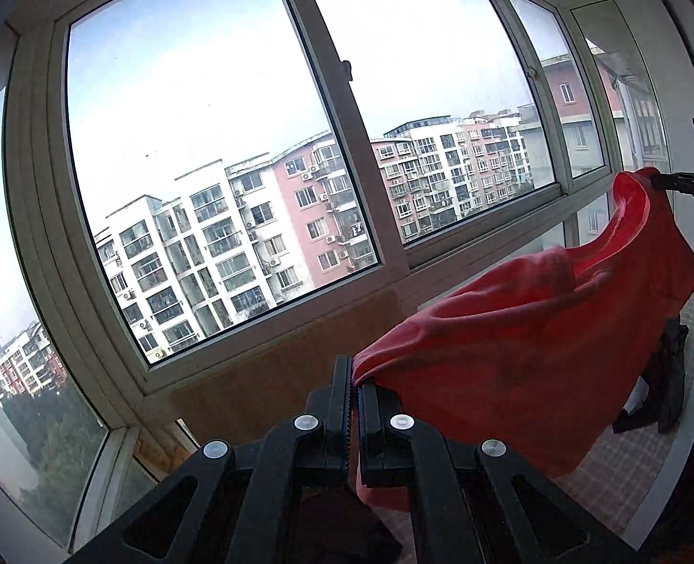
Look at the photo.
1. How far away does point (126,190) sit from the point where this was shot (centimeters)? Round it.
It's roughly 43 cm from the lens.
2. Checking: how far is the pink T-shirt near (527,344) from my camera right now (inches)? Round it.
Close to 5 in.
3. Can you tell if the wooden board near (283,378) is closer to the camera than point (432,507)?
No
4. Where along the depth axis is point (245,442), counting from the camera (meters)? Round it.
About 0.55 m from the camera.
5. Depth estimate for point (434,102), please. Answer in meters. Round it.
Roughly 0.61 m.
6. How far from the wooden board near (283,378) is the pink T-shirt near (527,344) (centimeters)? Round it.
Roughly 51 cm.
